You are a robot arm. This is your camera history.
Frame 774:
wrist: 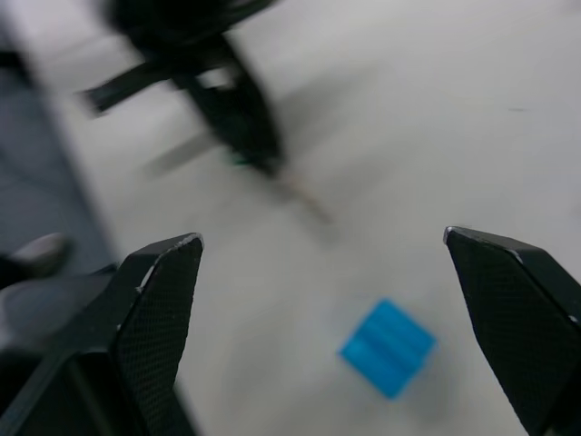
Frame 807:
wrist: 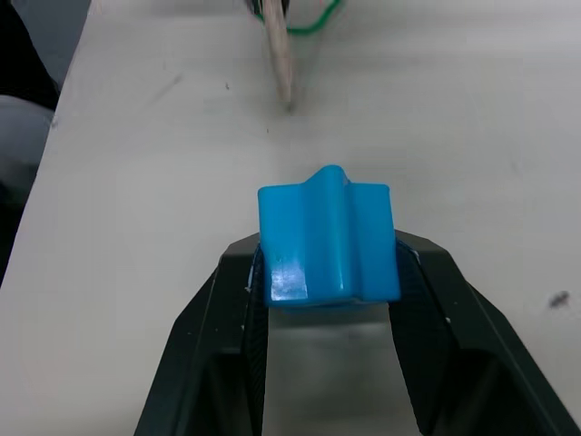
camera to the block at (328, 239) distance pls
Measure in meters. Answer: 0.074 m.
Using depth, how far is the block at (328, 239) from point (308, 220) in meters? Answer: 0.008 m.
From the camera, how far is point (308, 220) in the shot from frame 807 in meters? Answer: 0.080 m.
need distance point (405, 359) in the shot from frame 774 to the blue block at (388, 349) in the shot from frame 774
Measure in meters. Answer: 0.008 m.
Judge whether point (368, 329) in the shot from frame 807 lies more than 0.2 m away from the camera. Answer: No.
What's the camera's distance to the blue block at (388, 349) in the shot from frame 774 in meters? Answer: 0.142 m.
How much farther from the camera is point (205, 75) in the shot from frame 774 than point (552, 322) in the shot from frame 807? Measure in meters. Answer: 0.093 m.
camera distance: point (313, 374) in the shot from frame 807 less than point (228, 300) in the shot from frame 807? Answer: No.
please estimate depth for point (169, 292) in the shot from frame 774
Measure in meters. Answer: 0.075 m.
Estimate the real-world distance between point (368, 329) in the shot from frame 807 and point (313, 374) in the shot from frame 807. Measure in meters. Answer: 0.018 m.
